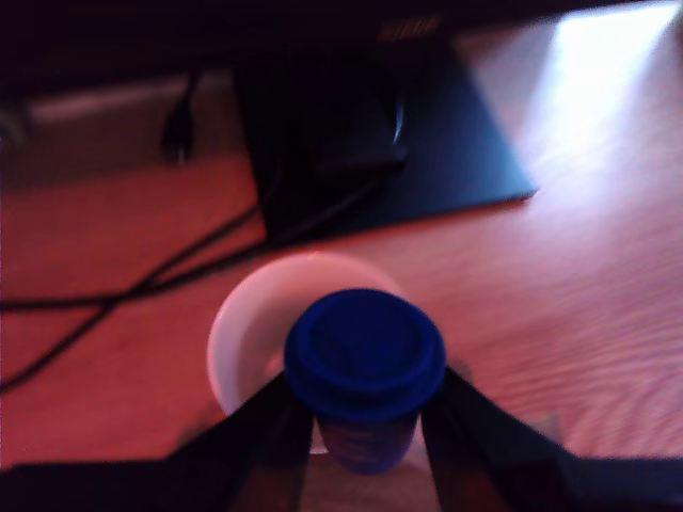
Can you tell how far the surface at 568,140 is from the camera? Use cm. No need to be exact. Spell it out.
Thirty-five centimetres.
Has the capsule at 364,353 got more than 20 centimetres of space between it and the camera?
No.
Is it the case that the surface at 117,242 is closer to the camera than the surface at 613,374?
No.
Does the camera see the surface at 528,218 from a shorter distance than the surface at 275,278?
No.
